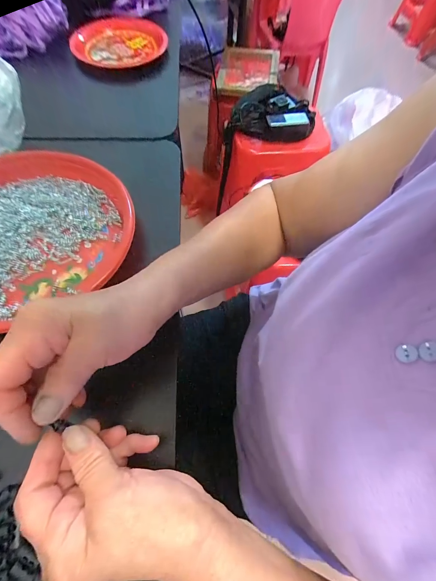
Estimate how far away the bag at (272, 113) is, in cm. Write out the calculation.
Opposite edges: (231, 113), (315, 113)
Physical size ≈ 27.2 cm
Apparent size = 315 − 231 = 84 px
Focal length ≈ 260 px
Distance = focal length × physical size / apparent size = 260 × 27.2 / 84 = 84.2 cm
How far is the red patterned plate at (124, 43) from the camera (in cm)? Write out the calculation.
Opposite edges: (68, 43), (168, 43)
Physical size ≈ 17.4 cm
Apparent size = 168 − 68 = 100 px
Distance = focal length × physical size / apparent size = 260 × 17.4 / 100 = 45.2 cm
